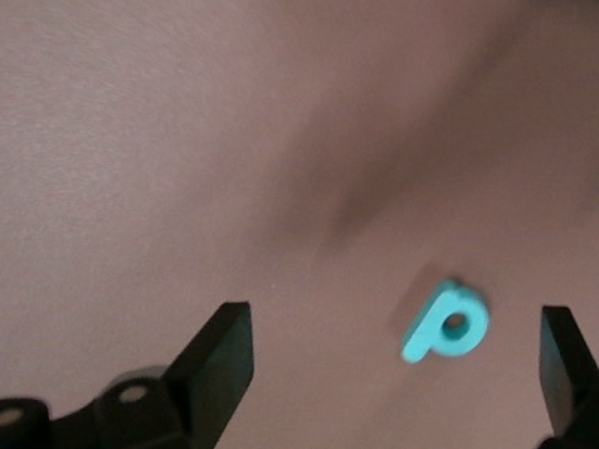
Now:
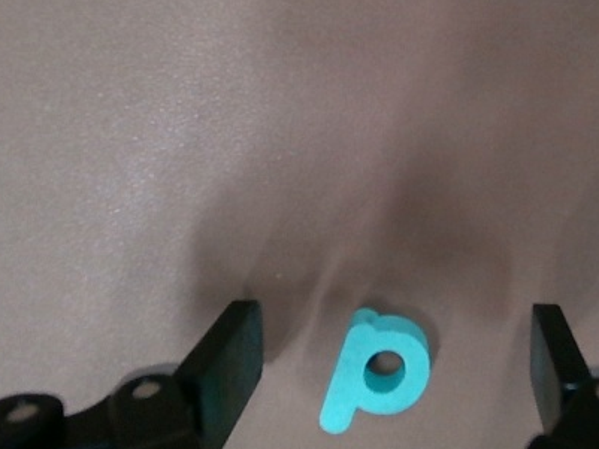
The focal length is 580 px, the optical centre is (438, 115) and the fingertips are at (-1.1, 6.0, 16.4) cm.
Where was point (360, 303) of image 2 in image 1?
[447, 276]
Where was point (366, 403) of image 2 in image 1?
[437, 345]
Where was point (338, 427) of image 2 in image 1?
[415, 358]
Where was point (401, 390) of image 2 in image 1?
[464, 340]
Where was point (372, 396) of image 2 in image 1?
[442, 341]
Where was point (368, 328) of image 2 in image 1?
[452, 295]
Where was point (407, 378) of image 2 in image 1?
[469, 333]
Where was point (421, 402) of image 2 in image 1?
[478, 349]
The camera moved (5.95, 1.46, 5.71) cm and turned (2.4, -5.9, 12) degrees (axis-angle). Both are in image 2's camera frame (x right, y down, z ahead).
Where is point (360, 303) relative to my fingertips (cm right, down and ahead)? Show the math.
Same point in image 1: (447, 276)
Lens distortion: small
Without the rotation = (447, 276) rotated by (-2.4, 5.9, -12) degrees = (544, 292)
Parallax in x = 544 - 360 = 184 px
Pixels from centre = 544 - 438 = 106 px
Depth = (focal length × move right - pixels from centre × move ahead) / parallax = (580 × 5.95 - 106 × 5.71) / 184 = (3451 - 605.26) / 184 = 2845.74 / 184 = 15.5 cm
Right of the camera = (x - centre x) × depth / focal length = (360 - 438) × 15.5 / 580 = -2.1 cm
Down from the camera = (y - centre y) × depth / focal length = (303 - 115) × 15.5 / 580 = 5.0 cm
From the fingertips = (right, down, depth) - fingertips = (-2.1, 5.0, 15.5) - (-1.1, 6.0, 16.4) = (-1.0, -1.0, -0.9) cm
Would closing now pinch that exact spot? maybe
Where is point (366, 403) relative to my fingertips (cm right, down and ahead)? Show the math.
Same point in image 1: (437, 345)
Lens distortion: small
Without the rotation = (437, 345) rotated by (-2.4, 5.9, -12) degrees = (549, 364)
Parallax in x = 549 - 366 = 183 px
Pixels from centre = 549 - 438 = 111 px
Depth = (focal length × move right - pixels from centre × move ahead) / parallax = (580 × 5.95 - 111 × 5.71) / 183 = (3451 - 633.81) / 183 = 2817.19 / 183 = 15.4 cm
Right of the camera = (x - centre x) × depth / focal length = (366 - 438) × 15.4 / 580 = -1.9 cm
Down from the camera = (y - centre y) × depth / focal length = (403 - 115) × 15.4 / 580 = 7.6 cm
From the fingertips = (right, down, depth) - fingertips = (-1.9, 7.6, 15.4) - (-1.1, 6.0, 16.4) = (-0.8, 1.6, -1.0) cm
Would closing now pinch that exact spot? maybe
